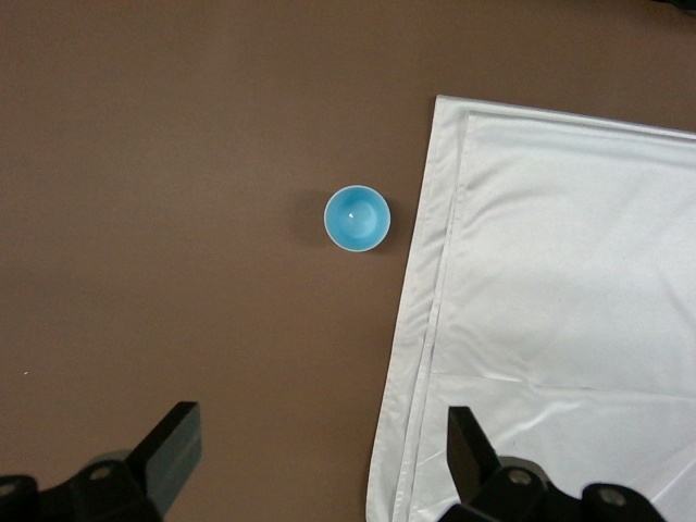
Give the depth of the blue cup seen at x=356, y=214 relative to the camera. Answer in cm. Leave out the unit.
56.7

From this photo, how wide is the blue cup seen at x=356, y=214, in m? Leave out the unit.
0.083

